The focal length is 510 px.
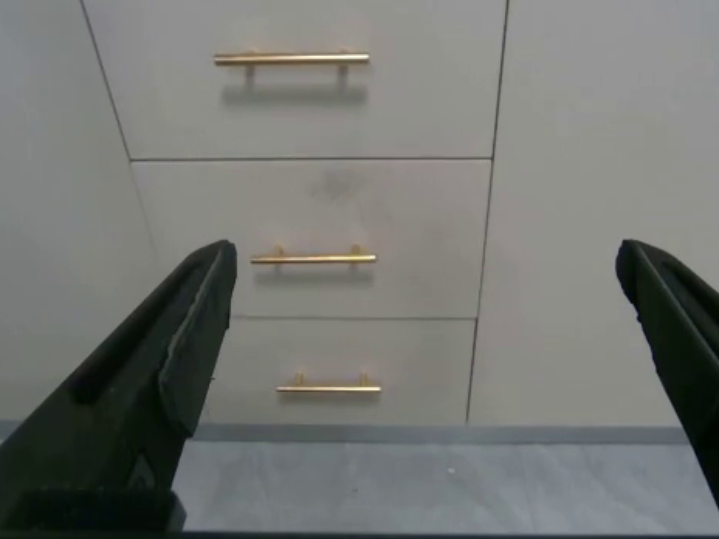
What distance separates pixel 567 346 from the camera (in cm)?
70.7

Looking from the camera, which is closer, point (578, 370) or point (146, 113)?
point (146, 113)

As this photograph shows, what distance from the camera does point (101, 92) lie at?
1.727ft

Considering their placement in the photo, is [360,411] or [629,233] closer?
[629,233]

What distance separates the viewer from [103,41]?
49.5 centimetres

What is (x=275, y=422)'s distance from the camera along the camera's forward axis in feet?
2.80

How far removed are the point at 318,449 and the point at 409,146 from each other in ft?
1.74

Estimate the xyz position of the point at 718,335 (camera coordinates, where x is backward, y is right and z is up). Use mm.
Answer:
(-85, 63, -12)

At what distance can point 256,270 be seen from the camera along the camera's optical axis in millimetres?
651

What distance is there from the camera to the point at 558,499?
73.8cm

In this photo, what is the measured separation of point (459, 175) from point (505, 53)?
0.438 ft

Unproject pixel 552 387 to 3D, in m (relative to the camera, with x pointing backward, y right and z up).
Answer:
(-0.759, 0.296, -0.182)

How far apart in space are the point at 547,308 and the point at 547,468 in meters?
0.28

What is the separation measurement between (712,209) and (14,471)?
0.68m

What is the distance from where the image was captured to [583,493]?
0.74 m

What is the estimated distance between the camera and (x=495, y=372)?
0.74m

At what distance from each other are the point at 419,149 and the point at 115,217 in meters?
0.37

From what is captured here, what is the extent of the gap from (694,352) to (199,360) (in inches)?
3.62

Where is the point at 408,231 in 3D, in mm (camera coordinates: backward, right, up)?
(-600, 58, 45)

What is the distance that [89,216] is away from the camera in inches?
24.53

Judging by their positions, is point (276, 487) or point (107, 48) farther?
point (276, 487)
